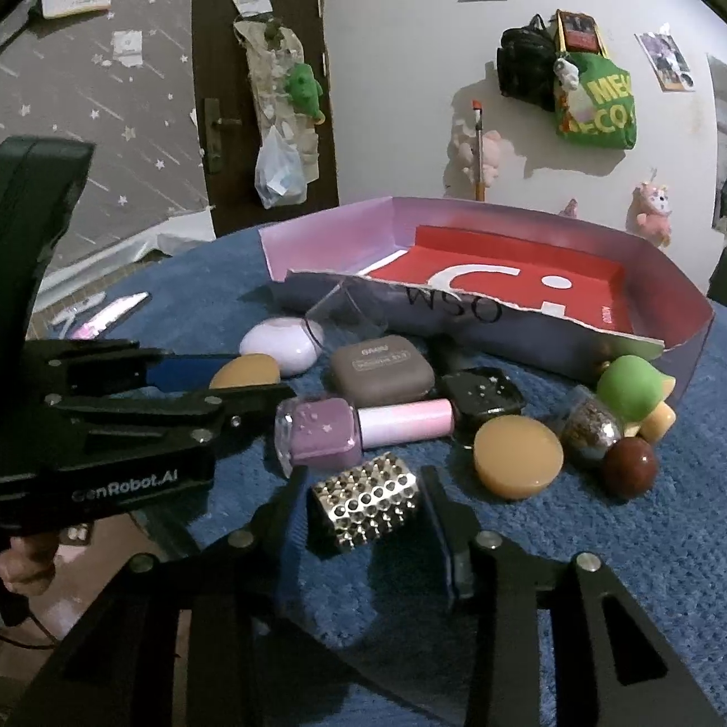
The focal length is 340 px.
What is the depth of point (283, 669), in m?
0.080
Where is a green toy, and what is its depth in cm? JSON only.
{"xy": [304, 104], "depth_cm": 95.4}
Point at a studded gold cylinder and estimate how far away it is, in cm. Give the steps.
Pixel: (363, 503)
Endpoints: (324, 520), (417, 481)
Size in pixels = sqrt((417 - 324)^2 + (520 - 481)^2) = 101 px
Real size ≈ 3.3 cm
Distance from the camera = focal length * real size / size in pixels = 340 * 3.3 / 101 = 11.1 cm
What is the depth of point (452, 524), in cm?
8.2
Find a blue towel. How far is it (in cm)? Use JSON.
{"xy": [388, 609], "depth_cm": 9.5}
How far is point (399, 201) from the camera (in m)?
0.384
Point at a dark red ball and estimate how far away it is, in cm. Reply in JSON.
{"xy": [630, 463], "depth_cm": 10.5}
